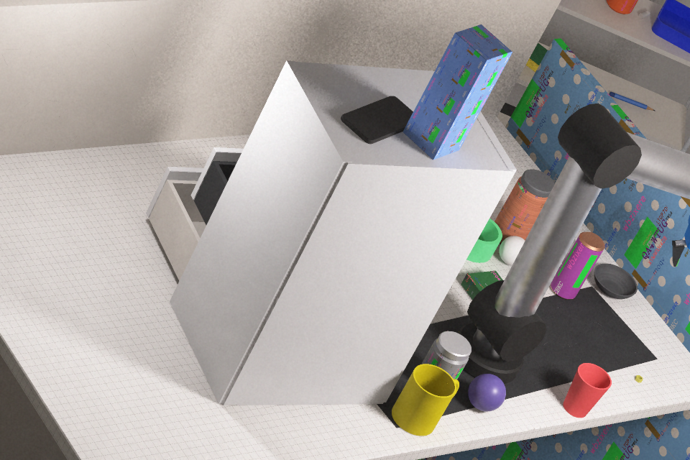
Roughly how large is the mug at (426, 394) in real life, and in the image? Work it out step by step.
True size ≈ 12.3 cm
Opposite edges: (405, 430), (442, 369)
Size in the image = √((442 - 405)² + (430 - 369)²) = 71 px
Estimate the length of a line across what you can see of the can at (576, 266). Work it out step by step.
True size ≈ 14.1 cm
Opposite edges: (559, 296), (596, 234)
Size in the image = √((596 - 559)² + (296 - 234)²) = 72 px
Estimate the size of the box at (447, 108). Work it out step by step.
True size ≈ 22.2 cm
Opposite edges: (424, 151), (489, 31)
Size in the image = √((489 - 424)² + (151 - 31)²) = 136 px
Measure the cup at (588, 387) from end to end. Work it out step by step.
True size ≈ 9.8 cm
Opposite edges: (574, 416), (599, 367)
Size in the image = √((599 - 574)² + (416 - 367)²) = 55 px
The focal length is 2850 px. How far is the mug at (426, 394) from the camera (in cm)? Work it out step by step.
Distance from the camera = focal length · true size / size in the image = 2850 · 12.3 / 71 = 493.7 cm
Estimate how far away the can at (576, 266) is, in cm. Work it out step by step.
Distance from the camera = focal length · true size / size in the image = 2850 · 14.1 / 72 = 558.1 cm
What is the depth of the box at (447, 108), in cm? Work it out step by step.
Distance from the camera = focal length · true size / size in the image = 2850 · 22.2 / 136 = 465.2 cm
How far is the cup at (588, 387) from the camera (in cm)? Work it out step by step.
Distance from the camera = focal length · true size / size in the image = 2850 · 9.8 / 55 = 507.8 cm
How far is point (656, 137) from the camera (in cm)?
647.0
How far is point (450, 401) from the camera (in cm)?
488.9
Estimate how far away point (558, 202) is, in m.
4.880
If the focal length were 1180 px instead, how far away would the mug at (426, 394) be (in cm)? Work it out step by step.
Distance from the camera = focal length · true size / size in the image = 1180 · 12.3 / 71 = 204.4 cm
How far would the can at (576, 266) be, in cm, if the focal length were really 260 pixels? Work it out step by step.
Distance from the camera = focal length · true size / size in the image = 260 · 14.1 / 72 = 50.9 cm
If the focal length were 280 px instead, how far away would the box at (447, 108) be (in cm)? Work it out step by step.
Distance from the camera = focal length · true size / size in the image = 280 · 22.2 / 136 = 45.7 cm
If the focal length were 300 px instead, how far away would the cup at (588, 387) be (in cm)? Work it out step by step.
Distance from the camera = focal length · true size / size in the image = 300 · 9.8 / 55 = 53.5 cm
